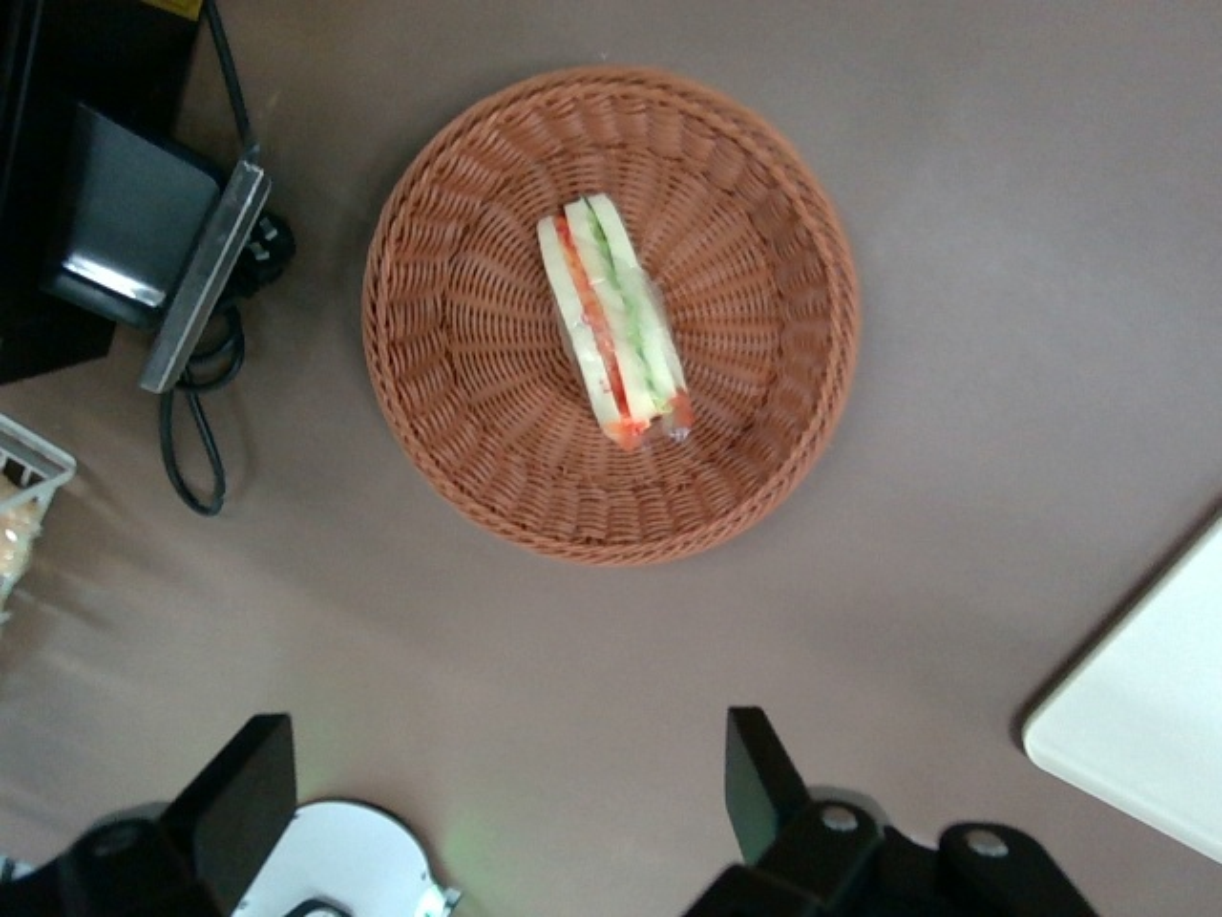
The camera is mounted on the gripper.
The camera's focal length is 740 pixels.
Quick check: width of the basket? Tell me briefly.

Best guess: 11.5 inches.

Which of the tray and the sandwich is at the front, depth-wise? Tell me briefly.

The sandwich, it seems.

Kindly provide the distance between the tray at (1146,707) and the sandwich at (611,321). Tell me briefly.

It comes to 19.9 inches.

